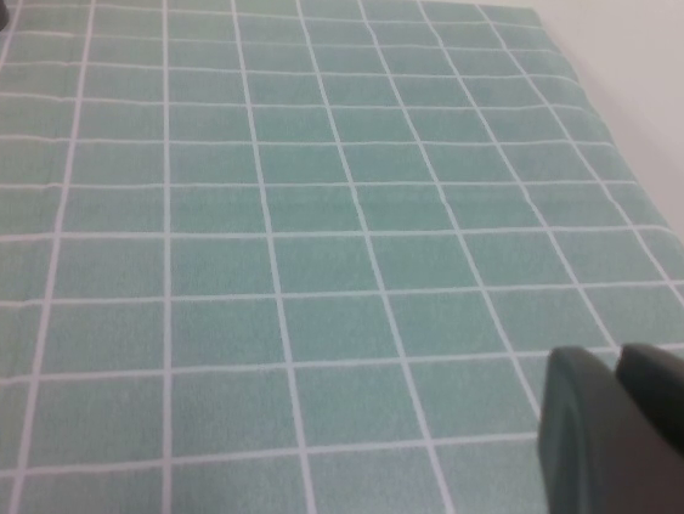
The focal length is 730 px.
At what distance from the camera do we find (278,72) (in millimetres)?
467

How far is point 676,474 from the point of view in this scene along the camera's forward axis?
7.8cm

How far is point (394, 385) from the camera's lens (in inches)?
11.69

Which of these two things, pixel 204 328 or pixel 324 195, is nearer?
pixel 204 328

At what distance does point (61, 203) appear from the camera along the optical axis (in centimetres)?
34.7

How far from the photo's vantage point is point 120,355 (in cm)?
28.6

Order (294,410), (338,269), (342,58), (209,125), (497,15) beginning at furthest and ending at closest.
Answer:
(497,15) → (342,58) → (209,125) → (338,269) → (294,410)

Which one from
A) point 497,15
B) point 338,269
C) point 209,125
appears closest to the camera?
point 338,269

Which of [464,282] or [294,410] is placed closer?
[294,410]

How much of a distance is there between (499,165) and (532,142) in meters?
0.039

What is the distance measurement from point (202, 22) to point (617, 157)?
286mm

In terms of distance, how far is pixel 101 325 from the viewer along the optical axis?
11.65 inches

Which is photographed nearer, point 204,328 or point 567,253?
point 204,328

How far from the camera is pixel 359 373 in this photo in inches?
11.74

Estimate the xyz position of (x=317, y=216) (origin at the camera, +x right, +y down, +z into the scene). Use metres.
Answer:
(-0.012, -0.020, 0.368)

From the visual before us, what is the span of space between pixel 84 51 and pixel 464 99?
0.241m

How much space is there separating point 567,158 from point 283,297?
0.712 feet

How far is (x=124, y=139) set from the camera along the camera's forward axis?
0.392 meters

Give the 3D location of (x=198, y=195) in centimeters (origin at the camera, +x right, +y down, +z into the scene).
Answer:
(-7.2, -3.1, 36.6)

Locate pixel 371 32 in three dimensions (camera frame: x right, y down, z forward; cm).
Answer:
(2.1, -16.1, 52.8)

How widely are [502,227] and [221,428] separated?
0.190 meters

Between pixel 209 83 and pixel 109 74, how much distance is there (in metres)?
0.059

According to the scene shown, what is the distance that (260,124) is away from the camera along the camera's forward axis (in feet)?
1.380
